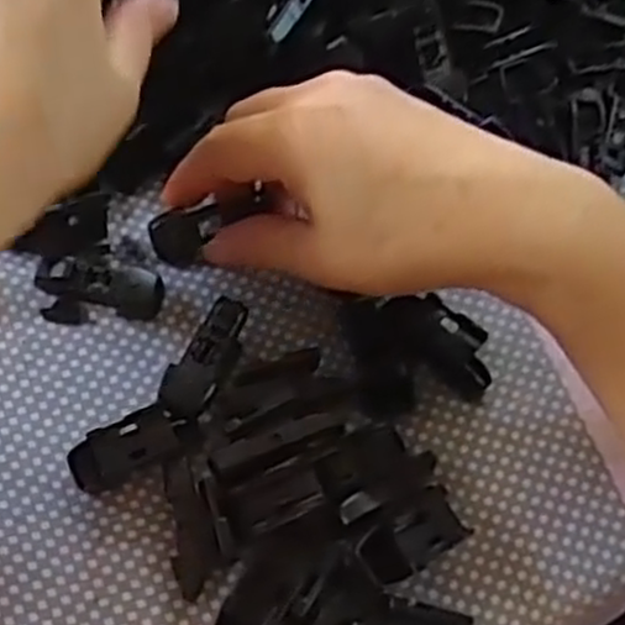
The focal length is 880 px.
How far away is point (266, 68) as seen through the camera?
1.176 feet

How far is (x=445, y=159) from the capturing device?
0.276 m

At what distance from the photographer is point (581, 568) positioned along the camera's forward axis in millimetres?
313

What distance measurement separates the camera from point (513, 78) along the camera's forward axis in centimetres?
37.4

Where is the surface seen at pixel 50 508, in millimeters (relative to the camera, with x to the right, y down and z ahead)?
(-91, 68, 291)

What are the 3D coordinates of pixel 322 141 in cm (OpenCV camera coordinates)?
(0.2, -5.1, 28.1)

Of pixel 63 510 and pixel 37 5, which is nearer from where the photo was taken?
pixel 37 5

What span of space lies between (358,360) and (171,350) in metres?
0.069

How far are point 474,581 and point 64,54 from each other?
212mm

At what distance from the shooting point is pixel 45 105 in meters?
0.235

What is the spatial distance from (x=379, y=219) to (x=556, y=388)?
111mm

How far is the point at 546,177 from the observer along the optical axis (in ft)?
0.913

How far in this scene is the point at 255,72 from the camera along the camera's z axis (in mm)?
357

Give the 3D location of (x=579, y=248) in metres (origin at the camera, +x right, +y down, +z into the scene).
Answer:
(0.073, -0.017, 0.269)

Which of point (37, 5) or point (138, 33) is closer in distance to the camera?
point (37, 5)

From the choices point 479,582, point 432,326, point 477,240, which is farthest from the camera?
point 432,326

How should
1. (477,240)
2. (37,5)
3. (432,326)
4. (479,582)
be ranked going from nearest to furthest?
(37,5)
(477,240)
(479,582)
(432,326)

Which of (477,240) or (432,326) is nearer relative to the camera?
(477,240)

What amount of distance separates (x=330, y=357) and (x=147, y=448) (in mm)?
80

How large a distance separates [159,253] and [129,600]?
0.129 m

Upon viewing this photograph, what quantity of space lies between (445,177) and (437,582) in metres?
0.134

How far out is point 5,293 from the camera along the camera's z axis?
1.051 ft

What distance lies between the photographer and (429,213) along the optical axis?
271 mm
